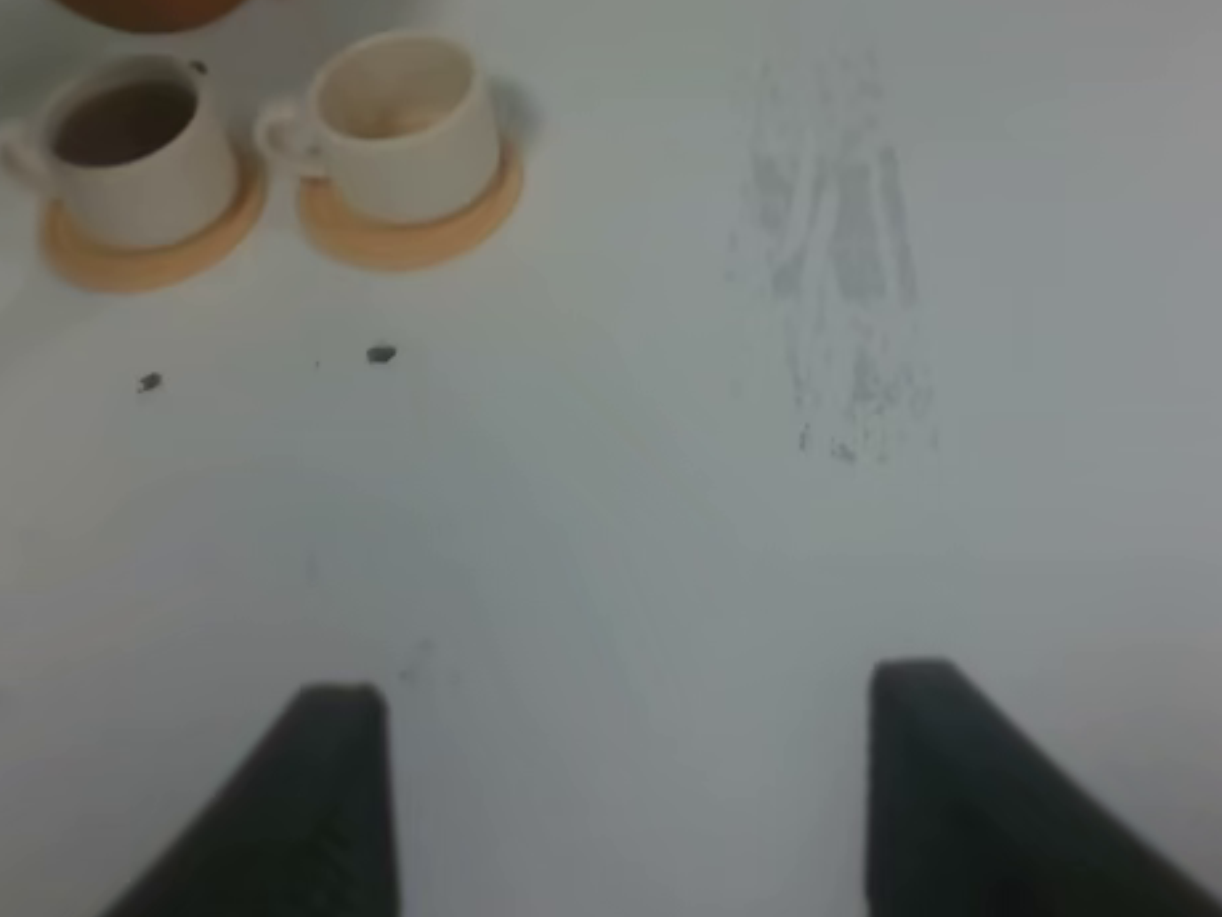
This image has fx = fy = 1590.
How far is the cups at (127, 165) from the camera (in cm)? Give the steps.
Actual size ≈ 6.1 cm
Edge pixels: (74, 80), (175, 240)
Size in pixels = √((175 - 74)² + (240 - 80)²) = 189 px
Depth = focal length · actual size / size in pixels = 1590 · 6.1 / 189 = 51.3 cm
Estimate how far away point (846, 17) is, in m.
0.550
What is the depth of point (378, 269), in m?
0.503
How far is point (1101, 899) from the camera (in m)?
0.083
